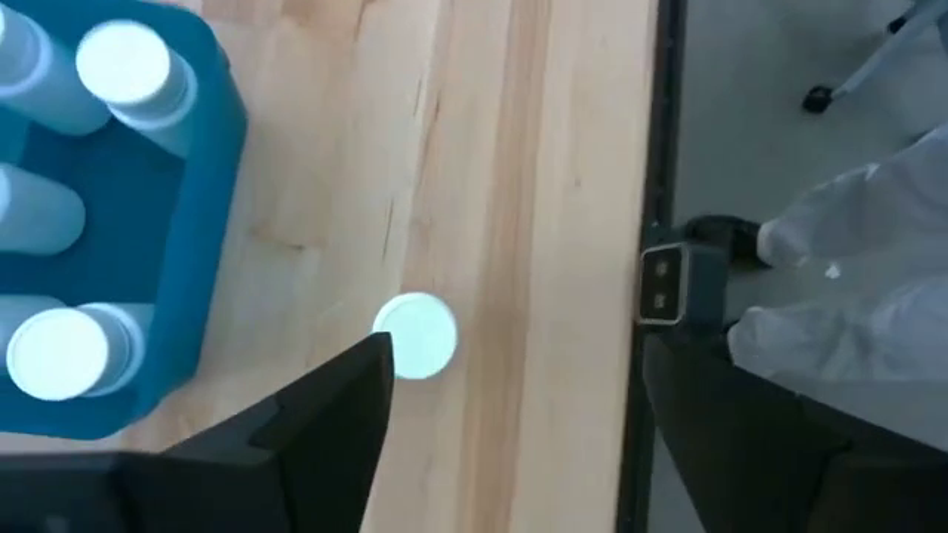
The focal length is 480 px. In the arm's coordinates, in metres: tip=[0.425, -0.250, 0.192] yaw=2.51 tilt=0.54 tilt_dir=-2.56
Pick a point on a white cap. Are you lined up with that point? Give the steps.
White cap: pixel (416, 317)
Going straight down, the gripper lands at: (454, 351)
Gap right in the image ≈ -0.016 m
Gap up in the image ≈ 0.015 m
Image right, in the arm's axes = (cos(yaw), sin(yaw)) = (cos(2.51), sin(2.51)) = (-0.807, 0.590)
Image up, in the arm's axes = (-sin(yaw), cos(yaw)) = (-0.590, -0.807)
Move = gap right × image right + gap up × image up = -0.016 × (-0.807, 0.590) + 0.015 × (-0.590, -0.807) = (0.004, -0.022) m
Target = tip + move = (0.425, -0.250) + (0.004, -0.022) = (0.429, -0.272) m
Distance to move = √(0.004² + (-0.022)²) = 0.022 m
Lined up (within 0.02 m)? 0.022 ≥ 0.02, so no
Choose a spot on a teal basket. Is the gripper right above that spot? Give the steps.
Teal basket: pixel (142, 258)
Going straight down, the gripper lands at: (454, 351)
Gap right in the image ≈ -0.157 m
Gap up in the image ≈ 0.049 m
Image right, in the arm's axes = (cos(yaw), sin(yaw)) = (cos(2.51), sin(2.51)) = (-0.807, 0.590)
Image up, in the arm's axes = (-sin(yaw), cos(yaw)) = (-0.590, -0.807)
Move = gap right × image right + gap up × image up = -0.157 × (-0.807, 0.590) + 0.049 × (-0.590, -0.807) = (0.098, -0.132) m
Target = tip + move = (0.425, -0.250) + (0.098, -0.132) = (0.523, -0.382) m
Distance to move = √(0.098² + (-0.132)²) = 0.164 m
Lined up (within 0.02 m)? 0.164 ≥ 0.02, so no
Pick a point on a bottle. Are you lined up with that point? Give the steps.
Bottle: pixel (45, 94)
Going straight down, the gripper lands at: (454, 351)
Gap right in the image ≈ -0.185 m
Gap up in the image ≈ 0.115 m
Image right, in the arm's axes = (cos(yaw), sin(yaw)) = (cos(2.51), sin(2.51)) = (-0.807, 0.590)
Image up, in the arm's axes = (-sin(yaw), cos(yaw)) = (-0.590, -0.807)
Move = gap right × image right + gap up × image up = -0.185 × (-0.807, 0.590) + 0.115 × (-0.590, -0.807) = (0.081, -0.202) m
Target = tip + move = (0.425, -0.250) + (0.081, -0.202) = (0.506, -0.452) m
Distance to move = √(0.081² + (-0.202)²) = 0.218 m
Lined up (within 0.02 m)? 0.218 ≥ 0.02, so no
